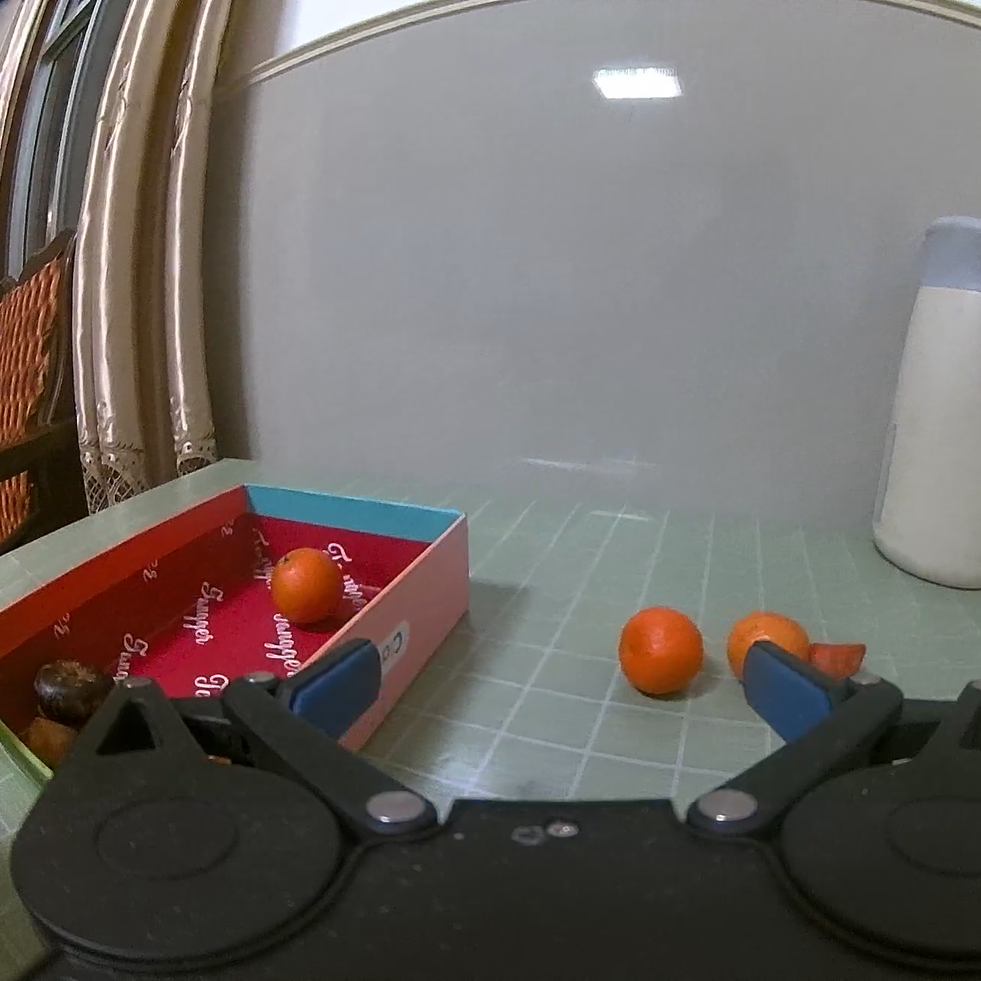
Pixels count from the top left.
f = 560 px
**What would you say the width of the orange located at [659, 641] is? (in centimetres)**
3.8 cm

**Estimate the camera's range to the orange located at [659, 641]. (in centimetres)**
23.5 cm

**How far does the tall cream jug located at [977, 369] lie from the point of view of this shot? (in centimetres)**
28.7 cm

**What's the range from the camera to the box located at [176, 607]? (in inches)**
10.7 in

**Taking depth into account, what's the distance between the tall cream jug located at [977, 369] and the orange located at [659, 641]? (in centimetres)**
27.9 cm

